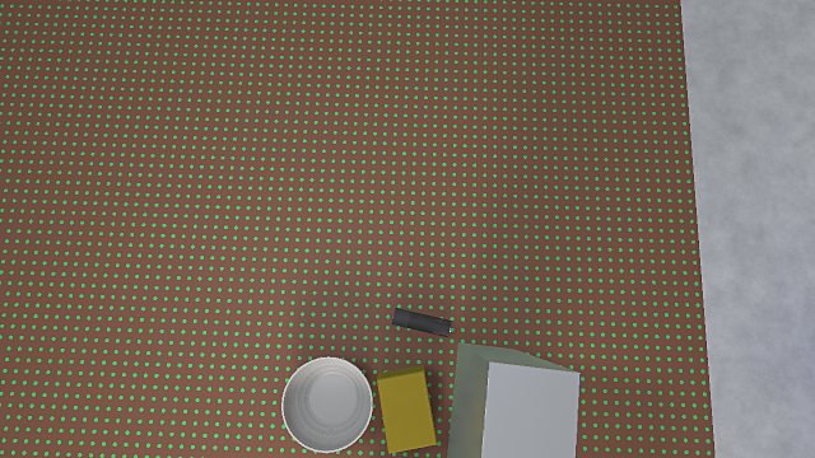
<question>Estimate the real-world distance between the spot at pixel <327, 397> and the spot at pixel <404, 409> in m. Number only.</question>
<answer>0.104</answer>
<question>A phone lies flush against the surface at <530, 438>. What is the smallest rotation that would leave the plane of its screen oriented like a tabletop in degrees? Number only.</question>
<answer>0</answer>
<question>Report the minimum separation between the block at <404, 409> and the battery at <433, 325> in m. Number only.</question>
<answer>0.039</answer>
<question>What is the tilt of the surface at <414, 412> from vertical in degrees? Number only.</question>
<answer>90</answer>
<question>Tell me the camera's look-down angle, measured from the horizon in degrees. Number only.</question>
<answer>80</answer>
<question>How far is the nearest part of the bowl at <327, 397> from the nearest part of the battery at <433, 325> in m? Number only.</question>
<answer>0.065</answer>
